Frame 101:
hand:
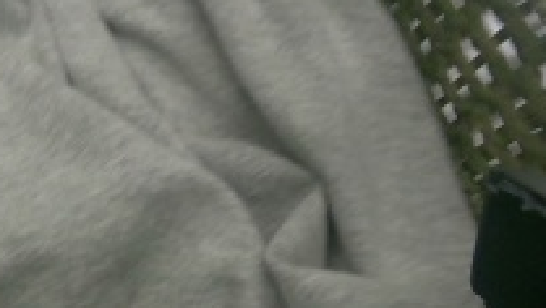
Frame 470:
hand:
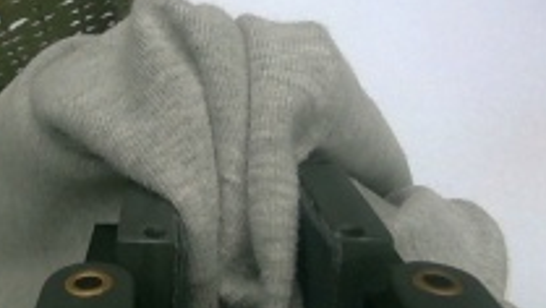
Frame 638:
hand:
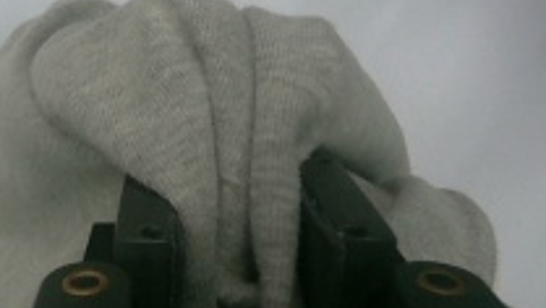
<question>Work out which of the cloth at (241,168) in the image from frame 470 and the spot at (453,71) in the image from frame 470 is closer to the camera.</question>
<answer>The cloth at (241,168) in the image from frame 470.</answer>
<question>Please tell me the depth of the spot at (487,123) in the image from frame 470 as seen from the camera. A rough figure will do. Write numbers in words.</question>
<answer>Forty-seven centimetres.</answer>
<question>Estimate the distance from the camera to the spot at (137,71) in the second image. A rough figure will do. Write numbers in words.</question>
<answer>Nine centimetres.</answer>
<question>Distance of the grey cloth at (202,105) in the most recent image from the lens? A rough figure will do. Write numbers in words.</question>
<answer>Nine centimetres.</answer>
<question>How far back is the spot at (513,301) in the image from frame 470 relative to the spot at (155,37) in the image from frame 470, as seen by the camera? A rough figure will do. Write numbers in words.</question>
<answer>Thirty-three centimetres.</answer>
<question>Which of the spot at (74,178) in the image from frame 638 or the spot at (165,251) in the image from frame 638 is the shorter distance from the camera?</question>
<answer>The spot at (165,251) in the image from frame 638.</answer>
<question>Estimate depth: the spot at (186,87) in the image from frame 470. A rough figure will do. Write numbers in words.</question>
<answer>Nine centimetres.</answer>
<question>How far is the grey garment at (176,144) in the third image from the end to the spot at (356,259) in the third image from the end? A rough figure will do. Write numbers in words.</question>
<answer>Six centimetres.</answer>
